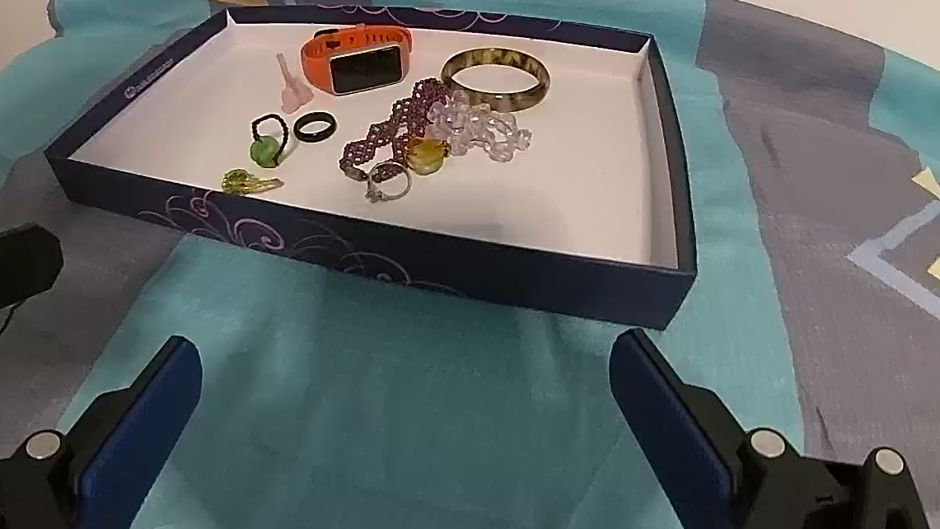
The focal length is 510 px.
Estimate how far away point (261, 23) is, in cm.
34.2
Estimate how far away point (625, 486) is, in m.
0.118
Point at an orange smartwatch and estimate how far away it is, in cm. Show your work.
Pixel: (356, 58)
Endpoints: (302, 66), (411, 51)
Apparent span = sqrt((411 - 302)^2 + (66 - 51)^2) = 110 px
Physical span ≈ 6.3 cm
Distance from the camera = focal length * physical span / apparent span = 510 * 6.3 / 110 = 29.2 cm
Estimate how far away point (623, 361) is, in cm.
10.2
